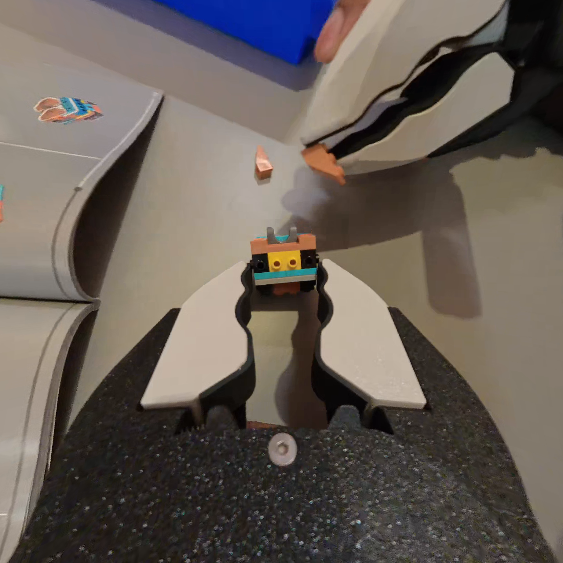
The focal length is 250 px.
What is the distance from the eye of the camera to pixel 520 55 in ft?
0.342

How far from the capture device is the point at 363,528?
0.131ft

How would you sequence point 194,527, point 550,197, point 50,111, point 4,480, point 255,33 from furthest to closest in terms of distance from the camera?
point 550,197 → point 255,33 → point 50,111 → point 4,480 → point 194,527

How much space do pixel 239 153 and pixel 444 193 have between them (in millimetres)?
175

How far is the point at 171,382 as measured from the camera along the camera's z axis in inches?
2.65

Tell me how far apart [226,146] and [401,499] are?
0.690 ft

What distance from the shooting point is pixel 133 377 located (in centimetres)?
6.9

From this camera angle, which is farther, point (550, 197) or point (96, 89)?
point (550, 197)

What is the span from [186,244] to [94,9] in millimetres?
224

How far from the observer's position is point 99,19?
20.2 cm

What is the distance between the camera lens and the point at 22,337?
112mm

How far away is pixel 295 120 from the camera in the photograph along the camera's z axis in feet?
0.677

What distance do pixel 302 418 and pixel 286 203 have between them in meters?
0.141

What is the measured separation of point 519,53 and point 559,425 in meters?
0.222

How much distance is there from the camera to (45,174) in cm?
12.3

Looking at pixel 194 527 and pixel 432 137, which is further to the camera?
pixel 432 137

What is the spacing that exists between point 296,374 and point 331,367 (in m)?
0.082

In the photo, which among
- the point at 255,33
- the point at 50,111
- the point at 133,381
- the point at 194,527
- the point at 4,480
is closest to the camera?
the point at 194,527

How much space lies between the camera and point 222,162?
7.16 inches

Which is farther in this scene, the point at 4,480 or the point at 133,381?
the point at 4,480

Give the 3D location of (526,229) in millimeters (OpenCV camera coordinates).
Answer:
(216, -46, 214)

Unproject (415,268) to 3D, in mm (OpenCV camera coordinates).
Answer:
(101, -10, 183)

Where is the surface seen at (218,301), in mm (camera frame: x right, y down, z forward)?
(-25, 8, 98)
